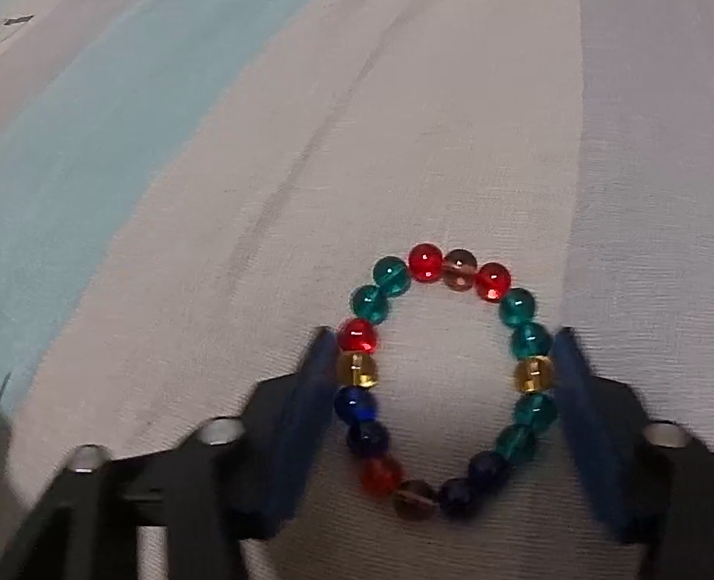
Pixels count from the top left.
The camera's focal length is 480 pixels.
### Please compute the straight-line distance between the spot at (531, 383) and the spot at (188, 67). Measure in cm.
20.6 centimetres

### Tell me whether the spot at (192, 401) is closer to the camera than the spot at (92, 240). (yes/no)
Yes

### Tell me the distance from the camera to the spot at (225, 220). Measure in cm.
15.3 centimetres

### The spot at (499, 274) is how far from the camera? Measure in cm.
12.0 centimetres

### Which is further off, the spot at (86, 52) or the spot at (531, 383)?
The spot at (86, 52)

